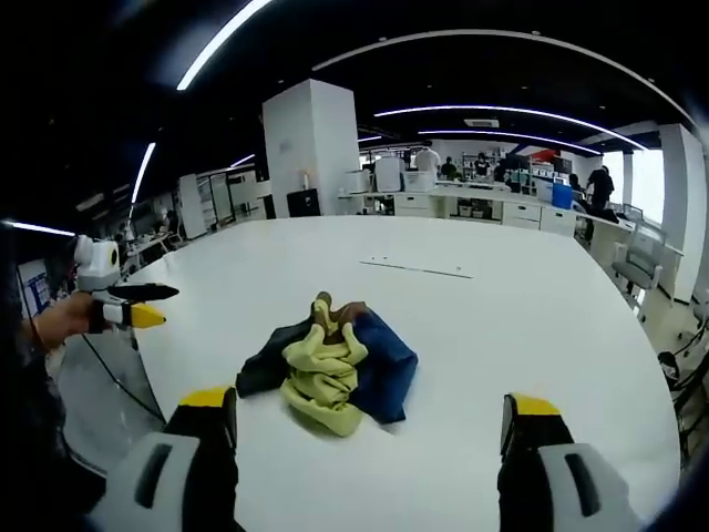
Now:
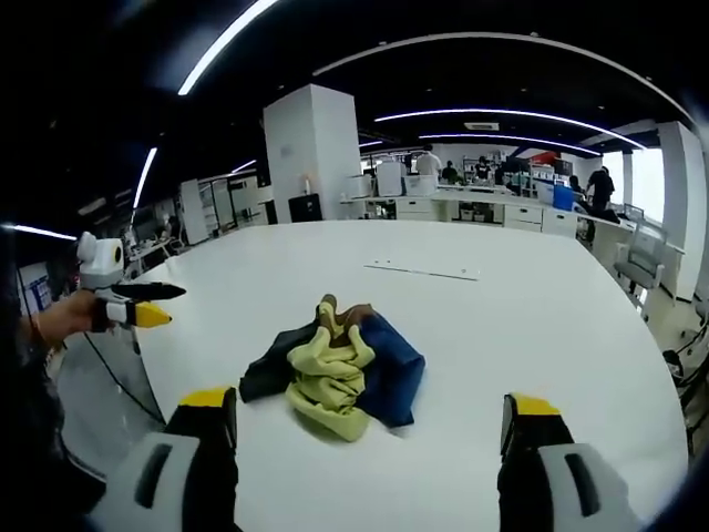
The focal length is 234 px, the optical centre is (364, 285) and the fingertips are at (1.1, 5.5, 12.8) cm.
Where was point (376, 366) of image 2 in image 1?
[368, 363]
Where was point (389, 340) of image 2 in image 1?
[382, 337]
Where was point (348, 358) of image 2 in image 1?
[341, 355]
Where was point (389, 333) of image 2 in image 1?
[382, 330]
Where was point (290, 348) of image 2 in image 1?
[286, 345]
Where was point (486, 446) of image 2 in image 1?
[486, 446]
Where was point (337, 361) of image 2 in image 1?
[330, 358]
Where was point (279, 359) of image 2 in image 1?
[275, 355]
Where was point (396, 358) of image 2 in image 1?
[388, 355]
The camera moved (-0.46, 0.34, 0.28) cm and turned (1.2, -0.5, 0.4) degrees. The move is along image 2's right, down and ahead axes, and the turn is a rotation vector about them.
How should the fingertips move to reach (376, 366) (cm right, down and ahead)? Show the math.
In image 1: (368, 363)
Lens distortion: small
With the camera's turn undone = (368, 363) rotated by (-1.2, 0.5, -0.4) degrees = (371, 368)
Disparity in x = 371 − 376 = -5 px, too small to triangulate
Depth by eye ≈ 24.9 cm
Right of the camera ≈ 1.3 cm
Down from the camera ≈ 9.0 cm
Offset = (right, down, depth) − fingertips = (1.3, 9.0, 24.9) − (1.1, 5.5, 12.8) = (0.2, 3.5, 12.1) cm
Between the fingers? no
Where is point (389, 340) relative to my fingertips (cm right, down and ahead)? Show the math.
In image 1: (382, 337)
Lens distortion: small
With the camera's turn undone = (382, 337) rotated by (-1.2, 0.5, -0.4) degrees = (385, 342)
Disparity in x = 385 − 389 = -4 px, too small to triangulate
Depth by eye ≈ 26.6 cm
Right of the camera ≈ 2.9 cm
Down from the camera ≈ 6.4 cm
Offset = (right, down, depth) − fingertips = (2.9, 6.4, 26.6) − (1.1, 5.5, 12.8) = (1.8, 0.9, 13.8) cm
Between the fingers? no
